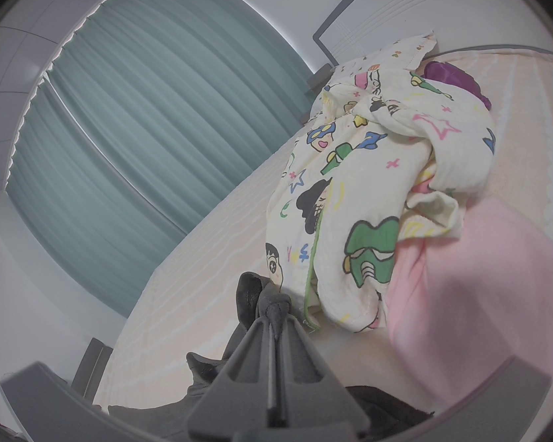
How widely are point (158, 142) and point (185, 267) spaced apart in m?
1.14

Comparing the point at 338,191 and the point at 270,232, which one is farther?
the point at 270,232

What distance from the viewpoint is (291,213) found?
0.15 meters

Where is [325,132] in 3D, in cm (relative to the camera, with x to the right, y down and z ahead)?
(5.7, -10.2, 18.2)

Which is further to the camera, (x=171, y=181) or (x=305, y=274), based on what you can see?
(x=171, y=181)

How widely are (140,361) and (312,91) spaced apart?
179.1cm

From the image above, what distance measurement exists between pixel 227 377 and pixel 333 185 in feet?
0.35

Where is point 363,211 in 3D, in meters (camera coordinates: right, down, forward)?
(0.042, -0.005, 0.076)

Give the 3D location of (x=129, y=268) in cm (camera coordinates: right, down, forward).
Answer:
(-152.6, 47.4, 137.9)

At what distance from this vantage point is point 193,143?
1167 millimetres

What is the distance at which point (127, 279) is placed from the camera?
1415mm

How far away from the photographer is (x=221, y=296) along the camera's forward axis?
0.24 meters

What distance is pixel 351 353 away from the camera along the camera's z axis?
0.289 ft

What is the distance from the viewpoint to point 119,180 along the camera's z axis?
1.09 meters

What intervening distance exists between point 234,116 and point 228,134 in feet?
0.47

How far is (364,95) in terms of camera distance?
0.514ft

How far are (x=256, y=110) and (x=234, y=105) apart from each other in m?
0.17

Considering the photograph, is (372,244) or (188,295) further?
(188,295)

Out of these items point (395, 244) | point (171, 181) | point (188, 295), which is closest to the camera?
point (395, 244)

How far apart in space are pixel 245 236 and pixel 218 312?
163 mm

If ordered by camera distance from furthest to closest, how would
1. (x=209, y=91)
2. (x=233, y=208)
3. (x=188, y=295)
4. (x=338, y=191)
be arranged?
(x=209, y=91)
(x=233, y=208)
(x=188, y=295)
(x=338, y=191)

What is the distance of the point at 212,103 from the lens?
1.09 m

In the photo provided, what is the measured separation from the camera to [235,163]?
130.0 centimetres
